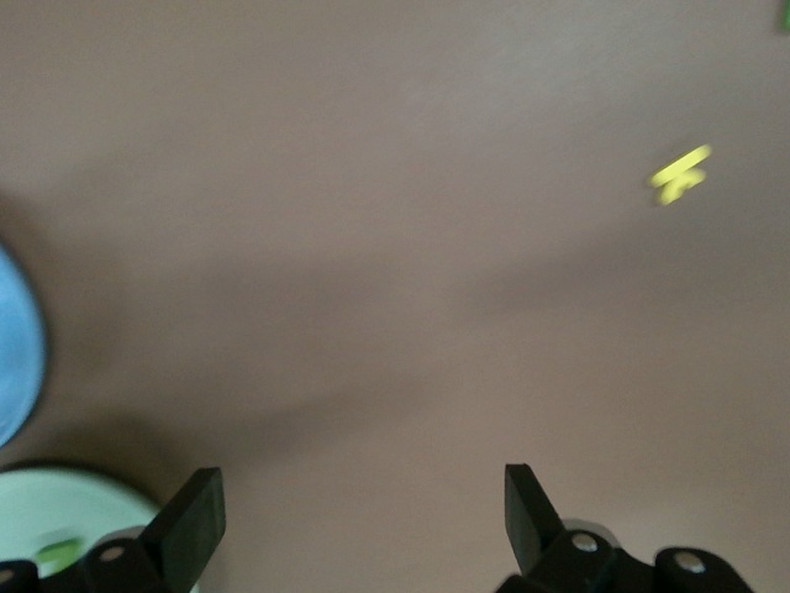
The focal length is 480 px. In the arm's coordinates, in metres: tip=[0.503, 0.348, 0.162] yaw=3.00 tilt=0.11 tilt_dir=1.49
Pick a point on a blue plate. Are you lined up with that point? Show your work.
Blue plate: at (22, 339)
Going straight down, the gripper lands at: (377, 329)
Offset right in the picture ≈ -0.235 m
Offset up in the picture ≈ -0.001 m
Picture right, in the arm's axes = (cos(yaw), sin(yaw)) = (cos(3.00), sin(3.00)) = (-0.990, 0.141)
Picture up, in the arm's axes = (-sin(yaw), cos(yaw)) = (-0.141, -0.990)
Move = offset right * picture right + offset up * picture up = -0.235 * (-0.990, 0.141) + (-0.001) * (-0.141, -0.990) = (0.233, -0.032) m
New position = tip + move = (0.503, 0.348) + (0.233, -0.032) = (0.736, 0.316) m
Distance to move = sqrt(0.233^2 + (-0.032)^2) = 0.235 m
Lined up (within 0.02 m)? 0.235 >= 0.02, so no
